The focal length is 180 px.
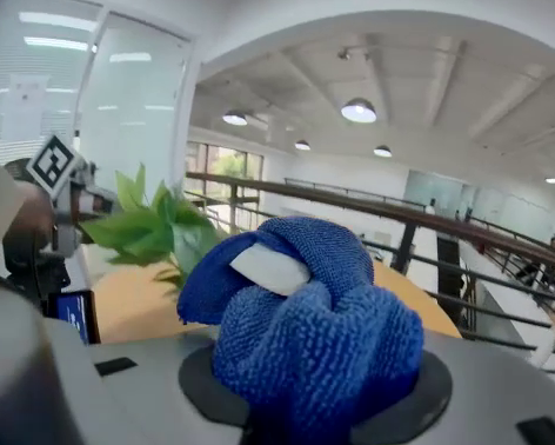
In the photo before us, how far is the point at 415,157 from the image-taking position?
4.549 m

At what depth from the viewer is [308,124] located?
6155mm

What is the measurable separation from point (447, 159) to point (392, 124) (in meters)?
2.210

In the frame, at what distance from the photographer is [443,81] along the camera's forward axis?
196.0 cm

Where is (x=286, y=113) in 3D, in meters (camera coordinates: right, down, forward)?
(0.165, -3.493, 5.269)

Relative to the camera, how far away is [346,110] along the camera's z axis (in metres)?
2.227

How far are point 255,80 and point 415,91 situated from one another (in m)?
3.896

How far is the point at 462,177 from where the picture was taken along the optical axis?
144.76 inches

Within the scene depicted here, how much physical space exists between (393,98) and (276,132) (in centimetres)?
325.9

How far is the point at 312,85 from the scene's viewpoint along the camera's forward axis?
11.622 ft

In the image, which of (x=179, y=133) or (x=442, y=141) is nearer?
(x=179, y=133)

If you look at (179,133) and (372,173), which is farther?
(372,173)

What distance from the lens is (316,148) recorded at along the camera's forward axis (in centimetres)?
663.8

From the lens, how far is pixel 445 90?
7.163 feet

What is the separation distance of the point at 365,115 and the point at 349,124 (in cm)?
417.6

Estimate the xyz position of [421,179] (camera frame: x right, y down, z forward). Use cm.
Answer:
(483.3, -153.7, 474.3)

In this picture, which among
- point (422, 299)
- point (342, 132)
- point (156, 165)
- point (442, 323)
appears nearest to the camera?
point (442, 323)

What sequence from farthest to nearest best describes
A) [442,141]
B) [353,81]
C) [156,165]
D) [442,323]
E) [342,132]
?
1. [342,132]
2. [442,141]
3. [353,81]
4. [156,165]
5. [442,323]

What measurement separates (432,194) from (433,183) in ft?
1.365

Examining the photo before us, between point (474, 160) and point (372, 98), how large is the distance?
389.7 cm

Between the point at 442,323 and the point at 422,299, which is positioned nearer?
the point at 442,323

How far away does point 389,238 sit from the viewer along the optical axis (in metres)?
5.857

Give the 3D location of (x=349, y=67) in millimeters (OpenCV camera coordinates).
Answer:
(1334, -3281, 2837)
